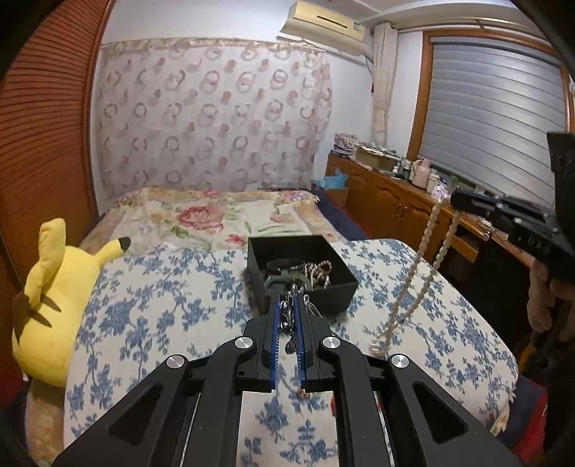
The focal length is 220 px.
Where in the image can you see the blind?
(492, 119)

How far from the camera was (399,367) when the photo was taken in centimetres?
6.2

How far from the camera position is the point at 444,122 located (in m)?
1.347

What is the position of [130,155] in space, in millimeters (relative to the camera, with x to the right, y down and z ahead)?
(-1442, -825, 1531)

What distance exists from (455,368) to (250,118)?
7.120 feet

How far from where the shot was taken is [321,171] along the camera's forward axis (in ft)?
7.717

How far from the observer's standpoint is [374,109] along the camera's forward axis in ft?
6.101

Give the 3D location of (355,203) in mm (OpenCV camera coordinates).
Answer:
(628, -376, 1945)

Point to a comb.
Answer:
(289, 316)

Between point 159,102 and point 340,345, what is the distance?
7.119 ft

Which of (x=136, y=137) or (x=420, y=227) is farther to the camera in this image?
(x=136, y=137)

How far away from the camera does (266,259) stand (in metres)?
0.363

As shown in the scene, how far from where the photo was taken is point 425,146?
1.609 meters

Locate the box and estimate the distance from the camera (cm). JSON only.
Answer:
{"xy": [302, 266], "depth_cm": 34.2}

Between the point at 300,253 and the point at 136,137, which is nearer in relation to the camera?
the point at 300,253

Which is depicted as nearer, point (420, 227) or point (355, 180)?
point (420, 227)

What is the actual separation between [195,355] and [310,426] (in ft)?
0.487

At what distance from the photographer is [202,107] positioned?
1585 millimetres

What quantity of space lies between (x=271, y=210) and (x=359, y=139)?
1661mm

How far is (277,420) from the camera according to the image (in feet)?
0.547
